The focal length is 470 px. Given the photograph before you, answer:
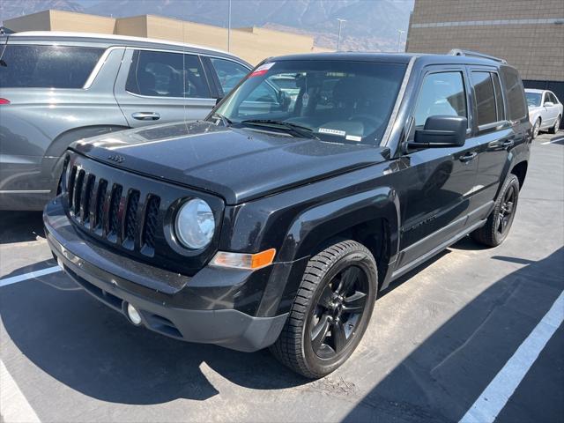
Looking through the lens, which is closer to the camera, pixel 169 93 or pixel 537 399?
pixel 537 399

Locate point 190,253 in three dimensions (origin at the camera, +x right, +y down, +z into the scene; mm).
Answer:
(-436, 200, 2268)

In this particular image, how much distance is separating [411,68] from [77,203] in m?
2.40

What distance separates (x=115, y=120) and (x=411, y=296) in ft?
10.9

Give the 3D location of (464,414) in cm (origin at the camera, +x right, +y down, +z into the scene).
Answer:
(102, 114, 265)

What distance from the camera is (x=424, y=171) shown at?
330 centimetres

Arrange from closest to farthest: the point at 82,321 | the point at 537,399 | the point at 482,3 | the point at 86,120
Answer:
the point at 537,399 < the point at 82,321 < the point at 86,120 < the point at 482,3

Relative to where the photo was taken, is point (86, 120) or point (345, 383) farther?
point (86, 120)

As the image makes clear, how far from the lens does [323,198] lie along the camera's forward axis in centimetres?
252

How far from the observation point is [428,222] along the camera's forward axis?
3.56 metres

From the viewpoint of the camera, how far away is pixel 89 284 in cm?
269

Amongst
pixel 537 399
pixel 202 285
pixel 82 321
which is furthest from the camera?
pixel 82 321

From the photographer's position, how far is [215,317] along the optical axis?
2219mm

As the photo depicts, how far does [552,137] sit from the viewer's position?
57.3 ft

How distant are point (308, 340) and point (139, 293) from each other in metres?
0.97

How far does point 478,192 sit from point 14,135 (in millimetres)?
4218

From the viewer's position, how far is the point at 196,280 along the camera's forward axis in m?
2.21

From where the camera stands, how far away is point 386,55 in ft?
11.5

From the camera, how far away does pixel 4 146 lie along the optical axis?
4.22 metres

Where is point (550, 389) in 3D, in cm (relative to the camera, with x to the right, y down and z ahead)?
(164, 109, 289)

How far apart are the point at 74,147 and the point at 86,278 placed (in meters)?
0.97

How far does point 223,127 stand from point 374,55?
4.08 ft

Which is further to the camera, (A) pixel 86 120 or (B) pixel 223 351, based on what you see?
(A) pixel 86 120
